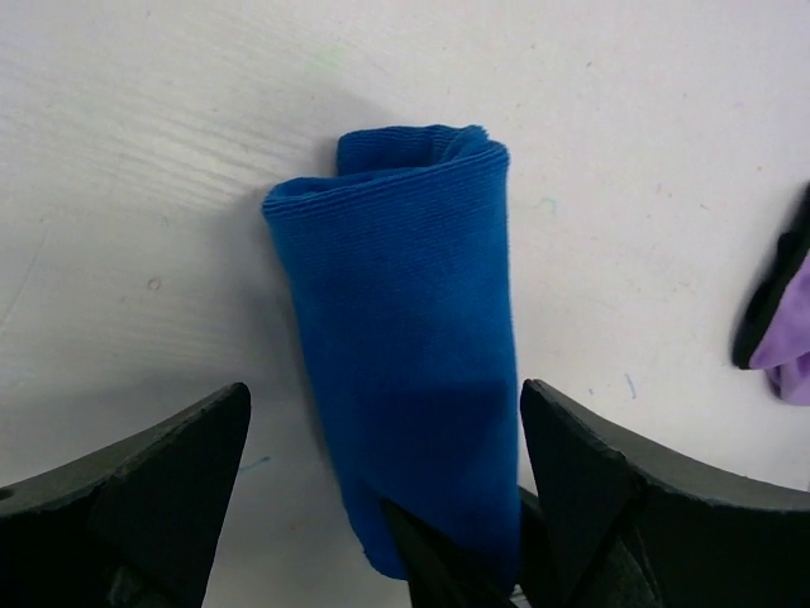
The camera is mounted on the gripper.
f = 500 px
**Question:** How far are the pincers' tips from the royal blue towel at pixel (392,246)?
**Answer:** Roughly 43 mm.

